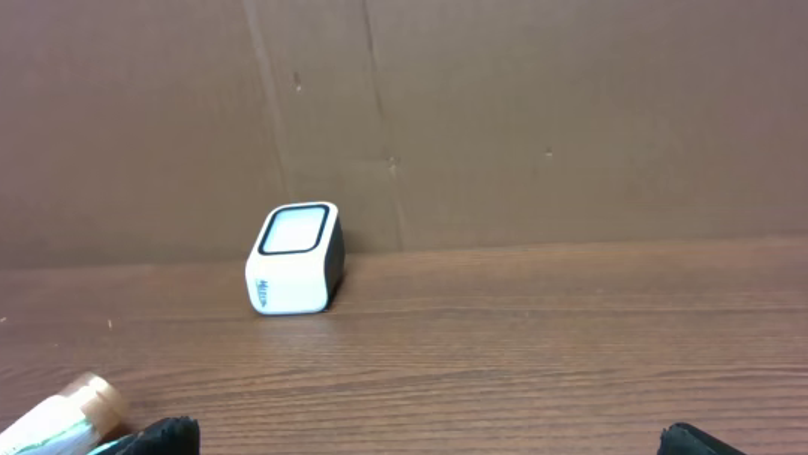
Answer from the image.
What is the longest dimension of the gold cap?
Measured end to end, the gold cap is approximately 4.5 cm.
